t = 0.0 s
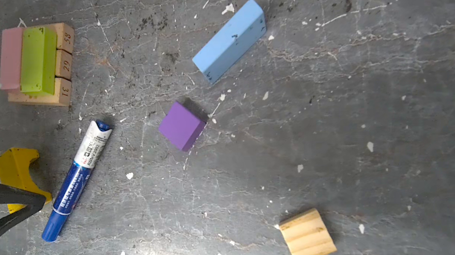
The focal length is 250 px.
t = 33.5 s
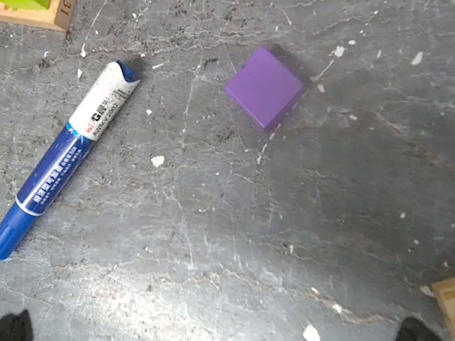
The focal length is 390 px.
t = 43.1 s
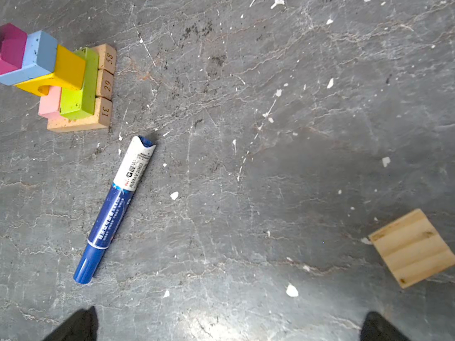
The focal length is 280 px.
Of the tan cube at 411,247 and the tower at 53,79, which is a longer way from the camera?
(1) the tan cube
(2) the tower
(2)
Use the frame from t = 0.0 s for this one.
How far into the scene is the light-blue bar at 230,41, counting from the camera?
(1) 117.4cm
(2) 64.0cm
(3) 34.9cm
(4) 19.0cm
(4)
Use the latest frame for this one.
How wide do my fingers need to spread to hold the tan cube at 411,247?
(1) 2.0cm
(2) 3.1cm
(2)
